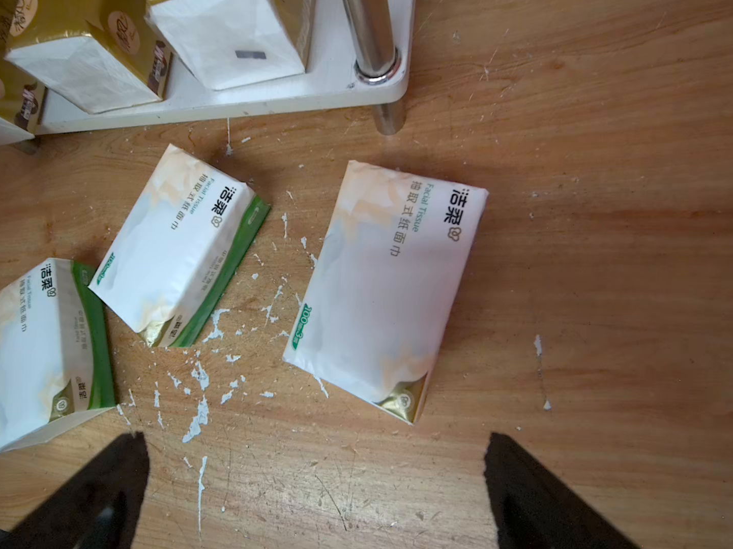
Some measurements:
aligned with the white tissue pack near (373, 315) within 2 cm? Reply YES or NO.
NO.

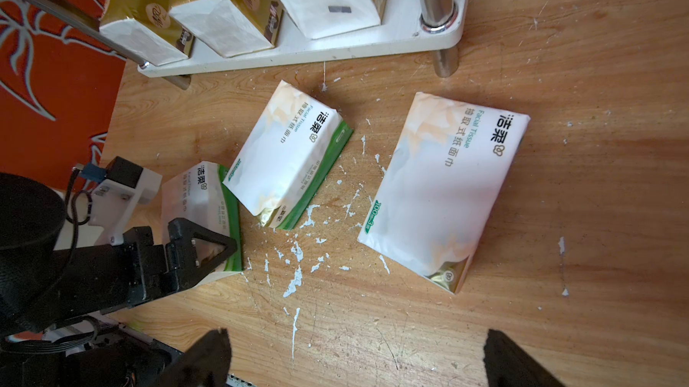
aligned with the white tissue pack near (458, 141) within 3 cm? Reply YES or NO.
NO.

